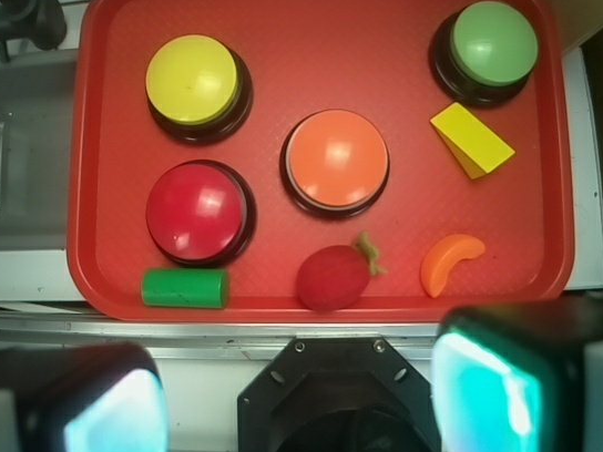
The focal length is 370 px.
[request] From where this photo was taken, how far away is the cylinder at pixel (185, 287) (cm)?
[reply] I'd estimate 26.4 centimetres.
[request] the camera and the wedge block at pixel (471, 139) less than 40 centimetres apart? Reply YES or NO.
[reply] YES
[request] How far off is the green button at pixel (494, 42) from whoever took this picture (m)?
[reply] 0.272 metres, roughly.
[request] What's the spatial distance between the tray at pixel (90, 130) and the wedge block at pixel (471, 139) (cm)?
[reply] I'd say 30.5 centimetres.
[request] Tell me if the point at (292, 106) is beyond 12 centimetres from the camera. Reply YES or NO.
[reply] YES
